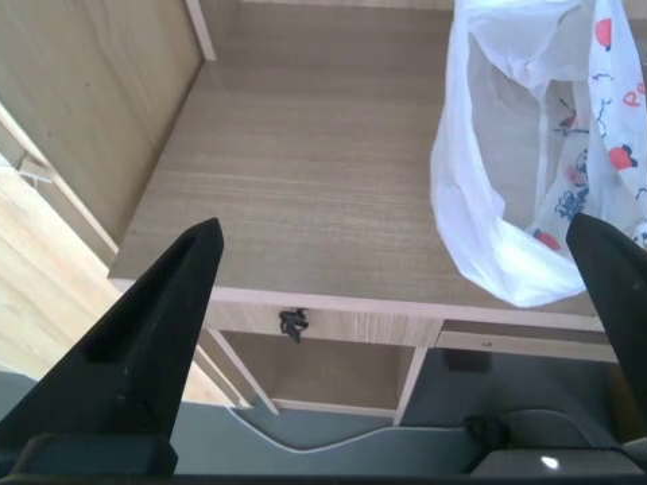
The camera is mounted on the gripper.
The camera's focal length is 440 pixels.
What's the camera depth reading for the surface at (374, 35)? Tell me briefly. Answer: Its depth is about 60.0 cm.
Which sits in front relative to the camera, the surface at (229, 385) or the surface at (182, 206)? Tell me briefly. Answer: The surface at (182, 206) is in front.
How distant is the surface at (101, 447) from the surface at (182, 206)? Tell me briefly. Answer: Approximately 40.2 cm.
How far from the camera would you say the surface at (101, 447) is? Tell me briefly. Answer: 6.7 cm, roughly.
Taking depth into account, what's the distance between the surface at (24, 43) and the surface at (364, 464)? Tell me briefly. Answer: 90.7 cm
